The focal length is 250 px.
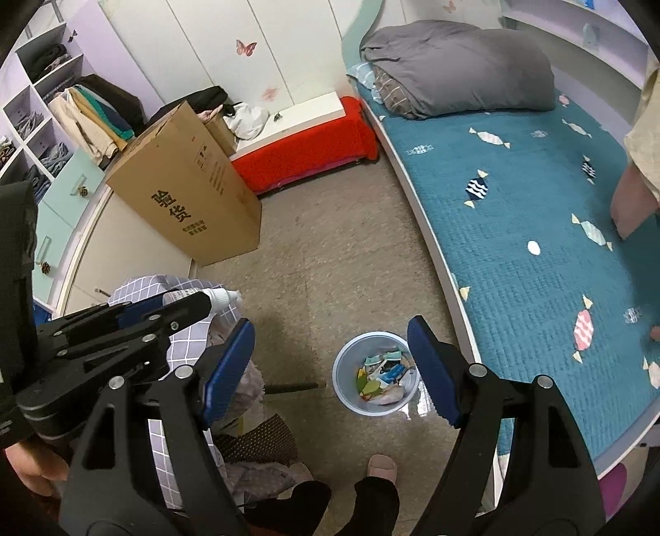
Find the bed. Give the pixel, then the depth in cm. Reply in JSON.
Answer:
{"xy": [515, 231], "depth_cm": 53.7}

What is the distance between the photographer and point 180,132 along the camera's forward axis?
33.24 inches

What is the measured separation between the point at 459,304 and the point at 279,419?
0.59 meters

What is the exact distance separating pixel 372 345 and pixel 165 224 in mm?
1133

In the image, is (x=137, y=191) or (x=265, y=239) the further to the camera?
(x=265, y=239)

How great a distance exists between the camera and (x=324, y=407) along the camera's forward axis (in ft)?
2.77

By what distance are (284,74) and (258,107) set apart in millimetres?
258

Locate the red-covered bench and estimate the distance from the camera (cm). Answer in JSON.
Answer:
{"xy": [305, 151], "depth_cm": 130.1}

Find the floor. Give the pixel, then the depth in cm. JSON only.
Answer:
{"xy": [330, 255], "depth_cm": 120.5}

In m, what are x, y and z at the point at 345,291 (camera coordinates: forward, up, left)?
(1.082, -0.162, -0.056)

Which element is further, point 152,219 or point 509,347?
point 152,219

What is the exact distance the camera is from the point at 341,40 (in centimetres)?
105.9

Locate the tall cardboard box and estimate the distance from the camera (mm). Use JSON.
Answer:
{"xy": [194, 193], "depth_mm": 1006}

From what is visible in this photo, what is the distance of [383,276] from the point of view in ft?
3.49

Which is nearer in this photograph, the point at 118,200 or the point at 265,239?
the point at 118,200

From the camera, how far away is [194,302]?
14.2 centimetres

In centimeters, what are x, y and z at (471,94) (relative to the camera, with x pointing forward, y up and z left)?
(73.5, 62.0, -54.4)

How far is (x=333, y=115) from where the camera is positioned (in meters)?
1.18

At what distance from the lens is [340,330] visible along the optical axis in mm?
1000

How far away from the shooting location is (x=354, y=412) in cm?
80.3

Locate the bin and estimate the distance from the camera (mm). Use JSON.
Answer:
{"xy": [373, 373], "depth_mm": 787}

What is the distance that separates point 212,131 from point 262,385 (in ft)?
4.03
